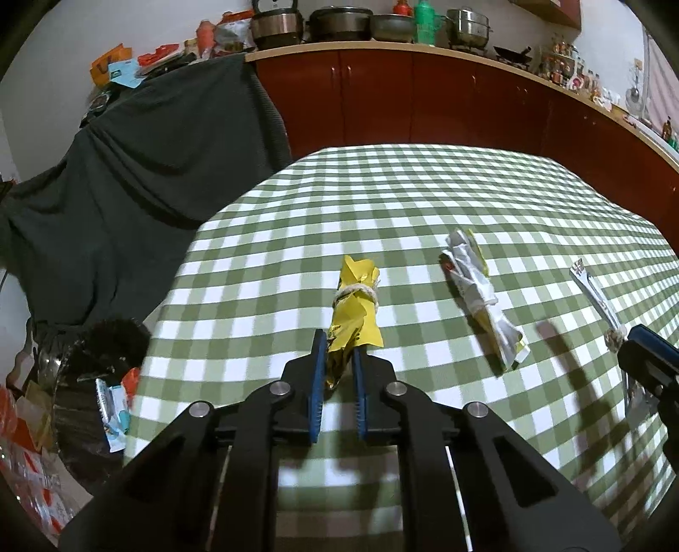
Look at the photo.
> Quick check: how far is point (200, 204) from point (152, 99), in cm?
About 60.0 centimeters
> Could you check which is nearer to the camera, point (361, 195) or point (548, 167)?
Point (361, 195)
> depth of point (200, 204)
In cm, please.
About 112.3 centimeters
